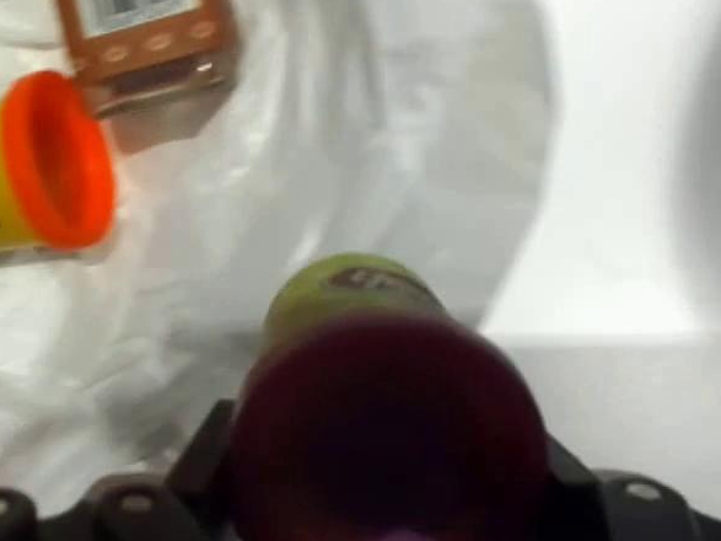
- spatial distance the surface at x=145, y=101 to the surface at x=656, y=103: 6 inches
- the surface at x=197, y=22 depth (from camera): 9 inches
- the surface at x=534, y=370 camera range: 11 inches
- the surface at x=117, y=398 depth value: 10 inches
